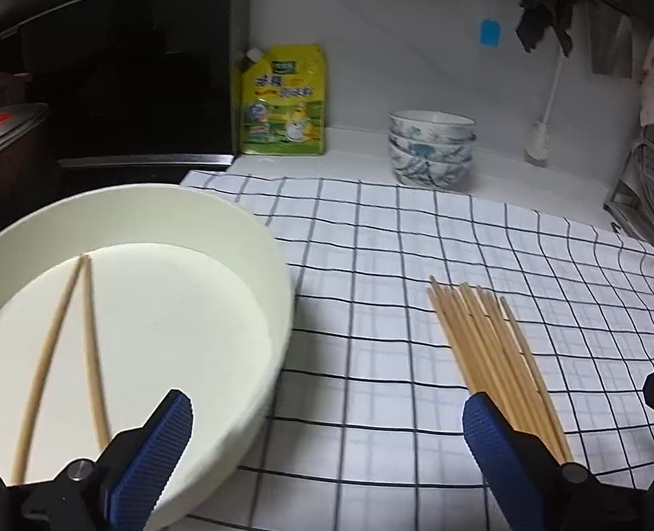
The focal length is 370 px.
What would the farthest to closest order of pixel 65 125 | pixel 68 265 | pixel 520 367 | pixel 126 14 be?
pixel 65 125 → pixel 126 14 → pixel 68 265 → pixel 520 367

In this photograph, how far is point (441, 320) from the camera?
303 mm

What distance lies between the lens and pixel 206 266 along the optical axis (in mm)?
301

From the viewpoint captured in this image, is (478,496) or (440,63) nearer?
(478,496)

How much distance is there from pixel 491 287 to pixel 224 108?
0.419 meters

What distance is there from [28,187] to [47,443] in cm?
26.0

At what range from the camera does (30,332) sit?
0.741ft

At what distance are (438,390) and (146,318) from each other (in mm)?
221

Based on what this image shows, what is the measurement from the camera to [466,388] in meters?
0.253

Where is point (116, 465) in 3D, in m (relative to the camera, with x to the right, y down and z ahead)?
(-0.049, 0.045, 0.067)

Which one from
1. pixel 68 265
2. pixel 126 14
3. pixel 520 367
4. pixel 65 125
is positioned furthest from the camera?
pixel 65 125

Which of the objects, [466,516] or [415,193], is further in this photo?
[415,193]

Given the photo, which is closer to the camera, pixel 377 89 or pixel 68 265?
pixel 68 265

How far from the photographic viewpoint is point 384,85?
20.37 inches

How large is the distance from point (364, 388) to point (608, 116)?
618 millimetres

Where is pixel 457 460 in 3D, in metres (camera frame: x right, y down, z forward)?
(0.085, 0.125, 0.206)

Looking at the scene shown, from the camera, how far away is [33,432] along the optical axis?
0.536 feet

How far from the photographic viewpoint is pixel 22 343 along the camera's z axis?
8.49 inches

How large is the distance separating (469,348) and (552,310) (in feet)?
0.414

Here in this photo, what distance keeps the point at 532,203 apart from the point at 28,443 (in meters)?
0.666

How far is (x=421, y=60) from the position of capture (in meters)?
0.486

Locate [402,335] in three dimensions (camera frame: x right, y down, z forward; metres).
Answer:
(0.060, 0.056, 0.290)

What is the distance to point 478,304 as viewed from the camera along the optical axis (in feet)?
1.042
